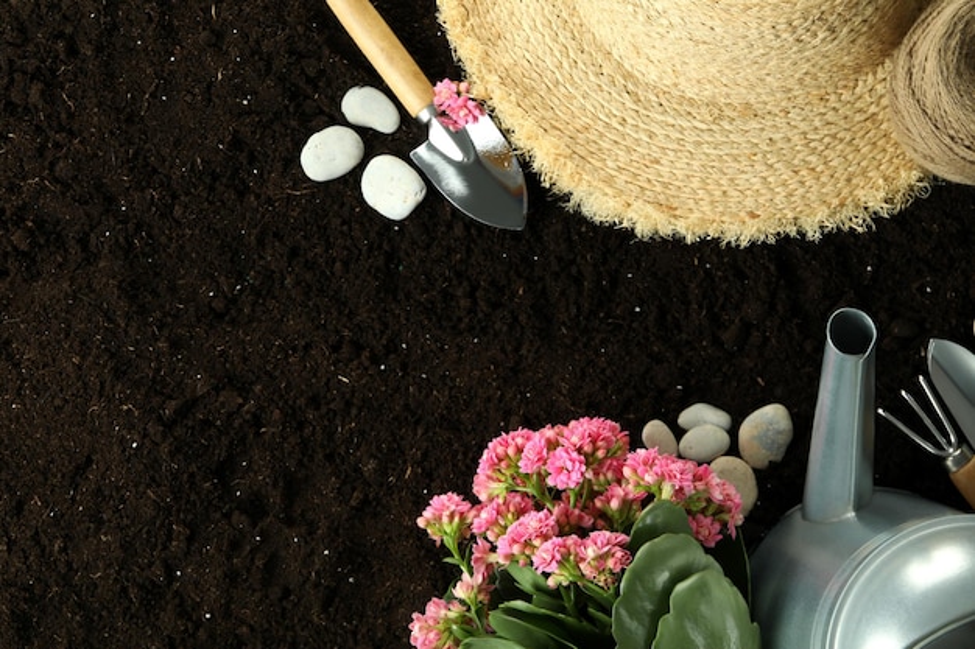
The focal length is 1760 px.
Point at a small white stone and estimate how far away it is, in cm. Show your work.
Position in the image: (393, 187)
Opposite edges: (369, 161), (413, 209)
Size in pixels = sqrt((413 - 369)**2 + (209 - 161)**2) = 65 px
Real size ~ 4.7 cm
Distance = focal length * real size / size in pixels = 1760 * 4.7 / 65 = 127.3 cm
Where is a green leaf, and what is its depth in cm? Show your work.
Position in the image: (658, 523)
Opposite edges: (630, 537), (684, 511)
Size in pixels = sqrt((684 - 630)**2 + (537 - 511)**2) = 60 px
Real size ~ 3.2 cm
Distance = focal length * real size / size in pixels = 1760 * 3.2 / 60 = 93.9 cm
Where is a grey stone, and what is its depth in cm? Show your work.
Position in the image: (765, 436)
Opposite edges: (749, 464), (782, 405)
Size in pixels = sqrt((782 - 749)**2 + (464 - 405)**2) = 68 px
Real size ~ 4.7 cm
Distance = focal length * real size / size in pixels = 1760 * 4.7 / 68 = 121.6 cm
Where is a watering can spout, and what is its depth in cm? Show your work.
Position in the image: (843, 420)
Opposite edges: (832, 520), (854, 308)
Size in pixels = sqrt((854 - 832)**2 + (520 - 308)**2) = 213 px
Real size ~ 11.8 cm
Distance = focal length * real size / size in pixels = 1760 * 11.8 / 213 = 97.5 cm
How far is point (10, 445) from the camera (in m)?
1.251
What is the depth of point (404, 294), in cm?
126.2
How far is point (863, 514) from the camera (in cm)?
102.4
